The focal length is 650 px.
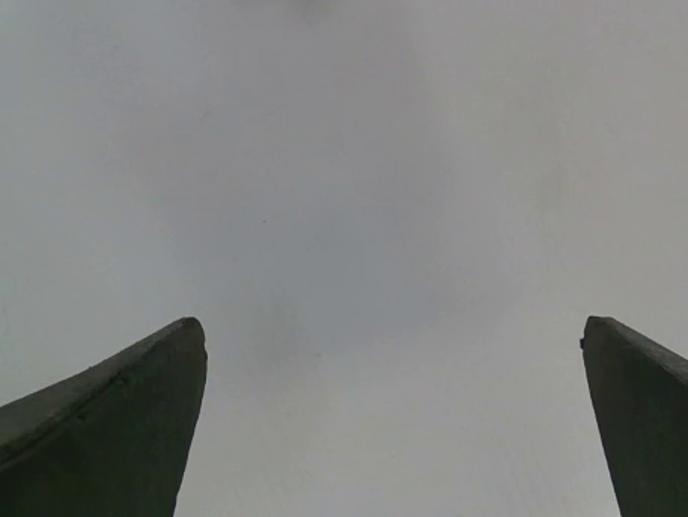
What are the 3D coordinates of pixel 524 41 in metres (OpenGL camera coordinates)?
(0.072, 0.087, -0.253)

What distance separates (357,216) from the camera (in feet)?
0.865

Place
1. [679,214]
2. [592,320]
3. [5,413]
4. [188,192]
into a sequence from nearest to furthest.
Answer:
[5,413]
[592,320]
[679,214]
[188,192]

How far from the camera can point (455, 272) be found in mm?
253

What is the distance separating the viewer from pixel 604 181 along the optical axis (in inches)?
9.52

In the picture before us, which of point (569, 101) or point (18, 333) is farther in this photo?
point (18, 333)

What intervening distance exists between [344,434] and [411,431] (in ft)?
0.089

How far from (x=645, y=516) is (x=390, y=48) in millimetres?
207

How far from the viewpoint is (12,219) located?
300mm

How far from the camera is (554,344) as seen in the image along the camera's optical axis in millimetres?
241

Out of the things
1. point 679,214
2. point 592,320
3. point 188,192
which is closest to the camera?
point 592,320

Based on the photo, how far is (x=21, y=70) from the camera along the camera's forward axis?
0.305 metres

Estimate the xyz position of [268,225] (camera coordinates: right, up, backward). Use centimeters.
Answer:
(-3.0, 1.4, -27.2)

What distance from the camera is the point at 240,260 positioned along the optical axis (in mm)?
274

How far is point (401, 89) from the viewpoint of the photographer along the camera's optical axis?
26.4 cm

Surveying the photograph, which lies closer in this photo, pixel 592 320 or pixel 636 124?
pixel 592 320

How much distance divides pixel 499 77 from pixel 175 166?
0.140 m

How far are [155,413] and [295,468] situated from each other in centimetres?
15.0

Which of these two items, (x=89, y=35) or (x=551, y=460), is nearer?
(x=551, y=460)

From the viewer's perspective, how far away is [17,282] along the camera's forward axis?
0.297 metres

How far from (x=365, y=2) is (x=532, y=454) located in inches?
7.62

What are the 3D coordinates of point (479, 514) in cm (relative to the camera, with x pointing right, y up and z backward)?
(5.2, -9.7, -24.3)

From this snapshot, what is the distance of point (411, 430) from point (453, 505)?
0.107 feet
